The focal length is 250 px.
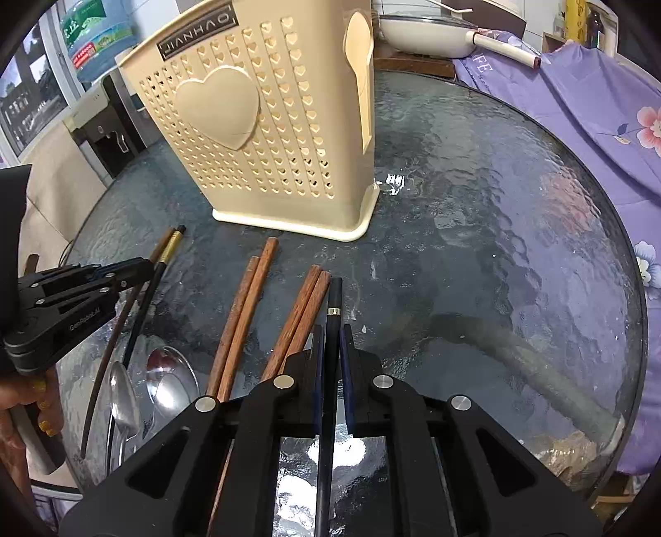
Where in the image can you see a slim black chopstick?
(334, 302)

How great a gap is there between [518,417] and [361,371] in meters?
0.10

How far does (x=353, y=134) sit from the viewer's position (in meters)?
0.11

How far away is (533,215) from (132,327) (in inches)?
13.55

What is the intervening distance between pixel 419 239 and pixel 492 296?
6.2 cm

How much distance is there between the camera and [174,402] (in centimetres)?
10.4

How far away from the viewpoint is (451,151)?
8.36 inches

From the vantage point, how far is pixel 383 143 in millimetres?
230

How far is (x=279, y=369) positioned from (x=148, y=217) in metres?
0.24

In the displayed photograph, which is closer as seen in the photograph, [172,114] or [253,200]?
[172,114]

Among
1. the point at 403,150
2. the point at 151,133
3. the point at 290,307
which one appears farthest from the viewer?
the point at 151,133

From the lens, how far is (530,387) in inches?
3.82

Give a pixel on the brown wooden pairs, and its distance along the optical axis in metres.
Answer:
(248, 314), 0.142 metres

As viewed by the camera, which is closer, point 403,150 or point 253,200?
point 253,200

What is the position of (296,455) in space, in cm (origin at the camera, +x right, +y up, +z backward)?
(-1.7, -9.6, -10.3)

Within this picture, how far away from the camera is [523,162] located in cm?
19.4

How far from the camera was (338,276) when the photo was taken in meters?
0.16

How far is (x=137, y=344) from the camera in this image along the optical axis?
15.0cm

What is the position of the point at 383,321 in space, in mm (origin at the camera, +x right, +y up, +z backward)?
(30, -30, -136)
